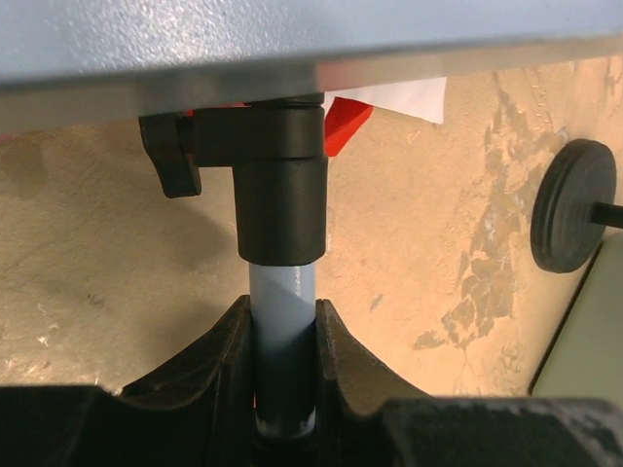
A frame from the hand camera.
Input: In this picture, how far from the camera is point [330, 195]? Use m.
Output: About 0.198 meters from the camera.
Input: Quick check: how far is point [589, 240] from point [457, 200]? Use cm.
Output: ~17.0 centimeters
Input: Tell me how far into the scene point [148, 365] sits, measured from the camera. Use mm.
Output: 165 millimeters.
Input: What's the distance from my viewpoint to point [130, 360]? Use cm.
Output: Roughly 16.0 centimeters from the viewpoint.
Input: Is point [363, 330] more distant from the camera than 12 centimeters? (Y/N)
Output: Y
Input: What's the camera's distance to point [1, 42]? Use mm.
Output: Looks like 51 millimeters.
